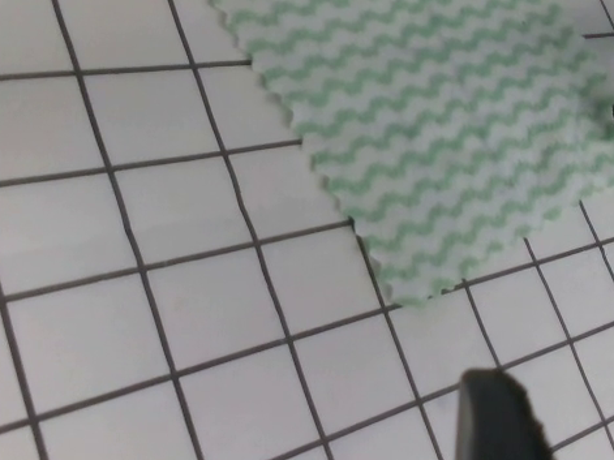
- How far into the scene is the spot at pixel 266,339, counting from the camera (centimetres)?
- I'd estimate 29.6 cm.
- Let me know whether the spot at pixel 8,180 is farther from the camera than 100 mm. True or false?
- true
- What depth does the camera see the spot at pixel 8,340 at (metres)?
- It's 0.253 m away.
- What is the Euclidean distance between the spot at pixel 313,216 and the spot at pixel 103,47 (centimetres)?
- Roughly 10.6 cm in a straight line.
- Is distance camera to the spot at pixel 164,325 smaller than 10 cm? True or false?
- false
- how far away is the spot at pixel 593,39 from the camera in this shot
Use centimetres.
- Looks like 46.4 cm.
